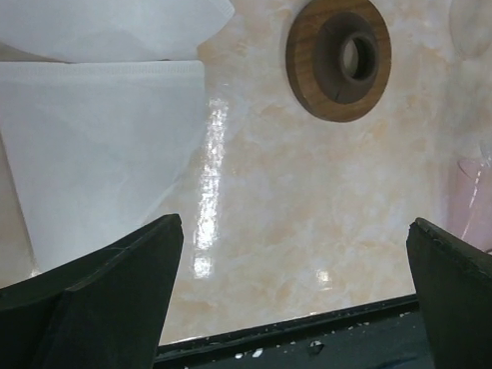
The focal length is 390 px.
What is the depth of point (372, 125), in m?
0.353
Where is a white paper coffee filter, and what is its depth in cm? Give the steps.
Pixel: (101, 137)
Edges: (11, 167), (205, 114)
Size in the image = √((205 - 11)² + (167 - 114)²) = 201 px
Actual size ≈ 11.5 cm
Depth = focal length · actual size / size in the image = 390 · 11.5 / 201 = 22.3 cm
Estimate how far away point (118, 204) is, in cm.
24.5
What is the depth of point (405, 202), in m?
0.401
